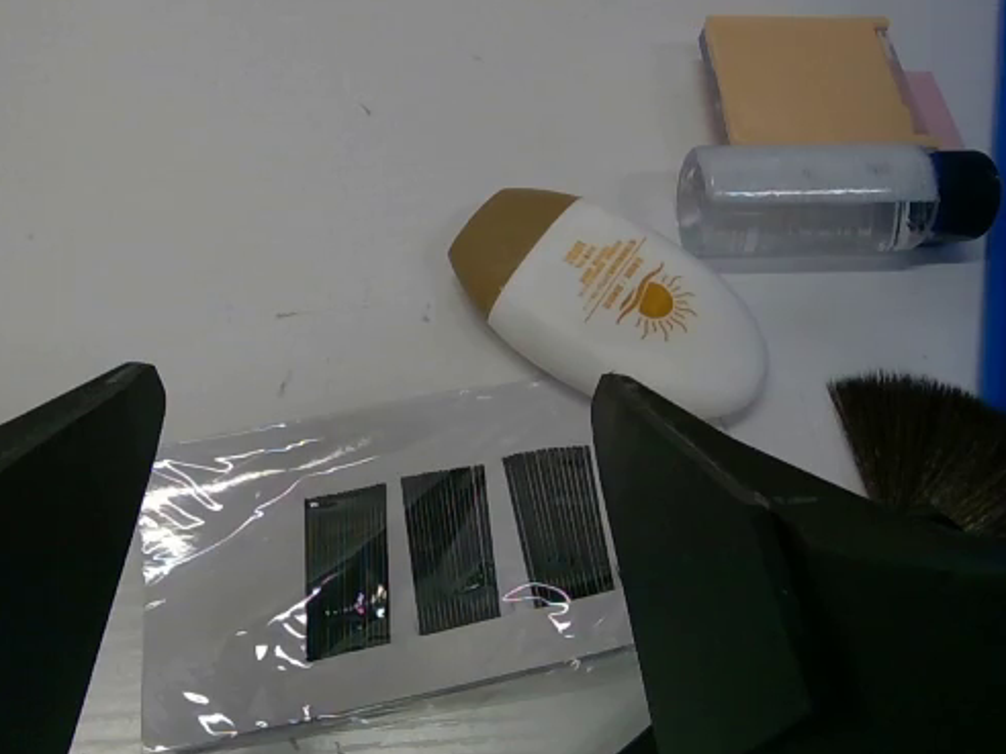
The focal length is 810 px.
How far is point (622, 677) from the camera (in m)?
0.198
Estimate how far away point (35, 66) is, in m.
0.338
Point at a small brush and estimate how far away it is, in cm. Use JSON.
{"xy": [937, 454], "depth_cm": 22.3}
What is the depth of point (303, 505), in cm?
22.5
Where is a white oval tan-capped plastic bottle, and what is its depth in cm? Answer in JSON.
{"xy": [591, 293], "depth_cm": 23.3}
